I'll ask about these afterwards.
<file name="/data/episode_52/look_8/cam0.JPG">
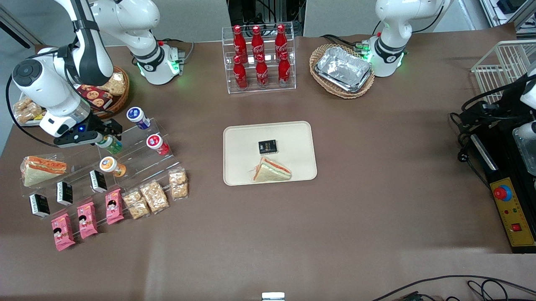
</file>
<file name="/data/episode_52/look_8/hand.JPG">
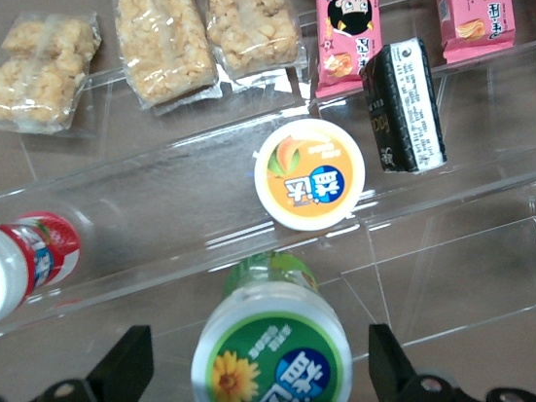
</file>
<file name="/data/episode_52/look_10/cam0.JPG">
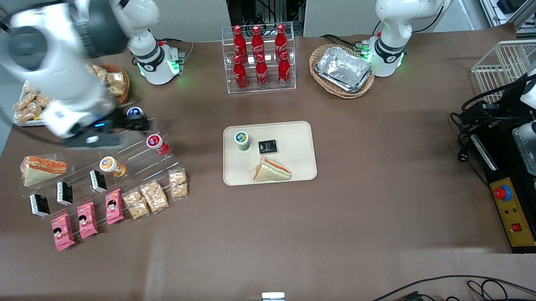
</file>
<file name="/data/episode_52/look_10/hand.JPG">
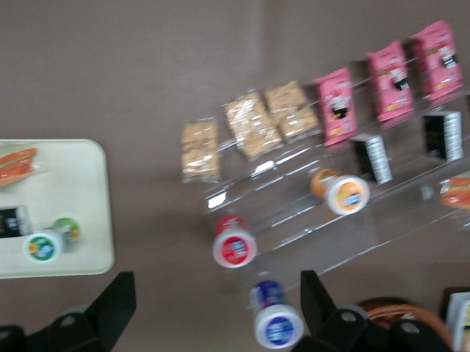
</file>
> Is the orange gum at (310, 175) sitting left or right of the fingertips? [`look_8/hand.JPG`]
Right
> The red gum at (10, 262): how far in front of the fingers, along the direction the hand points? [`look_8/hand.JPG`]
0.030 metres
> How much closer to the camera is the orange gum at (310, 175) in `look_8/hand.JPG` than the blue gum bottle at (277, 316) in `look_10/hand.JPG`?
0.177 metres
